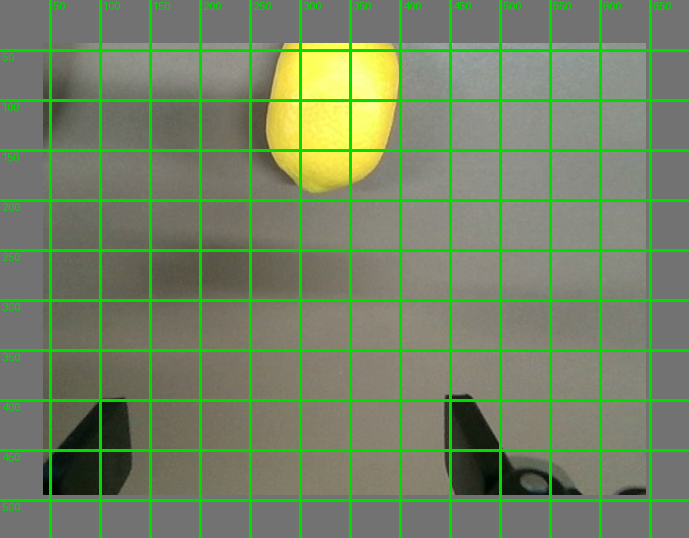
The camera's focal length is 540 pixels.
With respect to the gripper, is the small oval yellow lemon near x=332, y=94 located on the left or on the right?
Right.
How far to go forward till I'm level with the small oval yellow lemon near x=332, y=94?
0.075 meters.
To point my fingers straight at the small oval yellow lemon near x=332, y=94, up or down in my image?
Up.
